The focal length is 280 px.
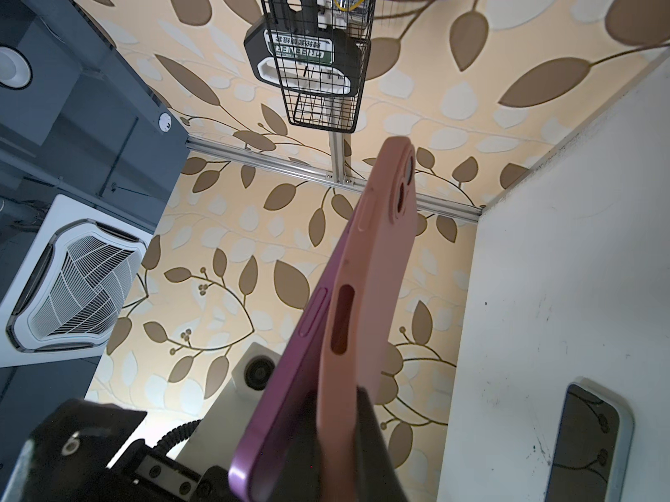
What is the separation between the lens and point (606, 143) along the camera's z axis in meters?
0.37

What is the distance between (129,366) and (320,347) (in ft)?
3.12

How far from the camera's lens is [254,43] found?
0.979 ft

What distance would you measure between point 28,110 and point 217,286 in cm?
173.6

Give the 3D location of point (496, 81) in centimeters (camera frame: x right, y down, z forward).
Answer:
(25.0, -24.6, 43.5)

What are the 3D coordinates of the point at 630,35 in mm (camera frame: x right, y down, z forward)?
(350, -239, 332)

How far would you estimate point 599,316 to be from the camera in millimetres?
325

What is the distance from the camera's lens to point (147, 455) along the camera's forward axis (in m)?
0.19

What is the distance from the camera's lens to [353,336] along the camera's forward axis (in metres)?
0.08

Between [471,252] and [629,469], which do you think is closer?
[629,469]

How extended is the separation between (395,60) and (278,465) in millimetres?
521

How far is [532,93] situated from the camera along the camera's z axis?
43.3cm

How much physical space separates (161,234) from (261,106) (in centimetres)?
51.3

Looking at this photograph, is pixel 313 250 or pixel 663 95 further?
pixel 313 250

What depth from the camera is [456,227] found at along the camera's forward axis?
0.83 meters

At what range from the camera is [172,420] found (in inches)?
29.84

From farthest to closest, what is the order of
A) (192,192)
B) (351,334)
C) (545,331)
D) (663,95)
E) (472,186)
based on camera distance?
(192,192), (472,186), (545,331), (663,95), (351,334)

